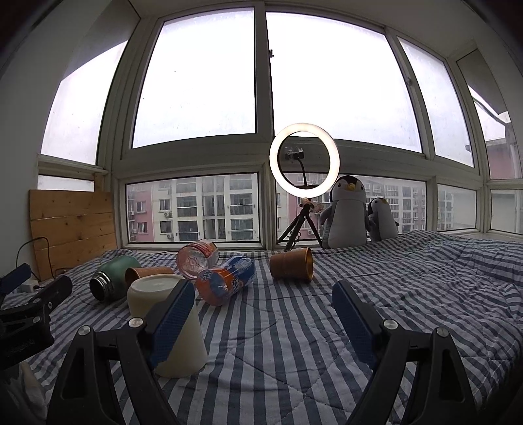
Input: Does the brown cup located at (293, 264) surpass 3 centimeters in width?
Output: yes
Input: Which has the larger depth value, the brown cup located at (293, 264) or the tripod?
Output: the tripod
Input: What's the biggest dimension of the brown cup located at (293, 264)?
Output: 9.9 centimeters
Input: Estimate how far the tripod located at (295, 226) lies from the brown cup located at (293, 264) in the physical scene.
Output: 35.7 centimeters
